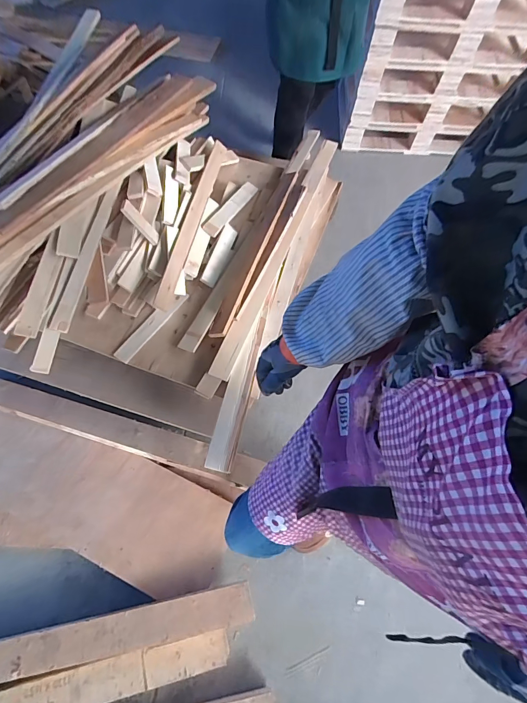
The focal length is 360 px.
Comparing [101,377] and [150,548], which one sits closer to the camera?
[150,548]

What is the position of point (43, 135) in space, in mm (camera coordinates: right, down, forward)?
(-651, -621, 1068)

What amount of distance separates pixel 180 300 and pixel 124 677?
3.549 feet

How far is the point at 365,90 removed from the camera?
6.287 feet

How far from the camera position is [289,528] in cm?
55.4

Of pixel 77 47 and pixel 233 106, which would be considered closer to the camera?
pixel 77 47

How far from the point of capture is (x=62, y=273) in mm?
960

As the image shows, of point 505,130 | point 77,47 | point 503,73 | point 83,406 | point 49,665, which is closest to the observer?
point 505,130

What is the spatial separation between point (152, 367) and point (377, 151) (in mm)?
1786

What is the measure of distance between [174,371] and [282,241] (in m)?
0.56

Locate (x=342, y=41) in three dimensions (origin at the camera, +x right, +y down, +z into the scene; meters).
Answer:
(0.269, -1.090, 1.420)

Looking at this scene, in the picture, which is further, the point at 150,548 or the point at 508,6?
the point at 508,6

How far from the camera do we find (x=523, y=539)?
17.8cm

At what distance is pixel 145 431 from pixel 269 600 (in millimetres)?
643

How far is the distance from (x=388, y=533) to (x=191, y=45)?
2.58m

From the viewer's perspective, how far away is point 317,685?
942 mm

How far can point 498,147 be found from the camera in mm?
192

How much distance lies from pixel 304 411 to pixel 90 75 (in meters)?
1.33

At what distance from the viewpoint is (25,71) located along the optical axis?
1.87m

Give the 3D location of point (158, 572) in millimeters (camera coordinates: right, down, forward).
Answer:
(-313, 655, 989)

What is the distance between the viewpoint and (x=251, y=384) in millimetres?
1038

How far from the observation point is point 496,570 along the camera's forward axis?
0.20 meters

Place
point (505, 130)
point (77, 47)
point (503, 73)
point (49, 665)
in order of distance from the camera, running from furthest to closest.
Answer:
point (503, 73)
point (77, 47)
point (49, 665)
point (505, 130)
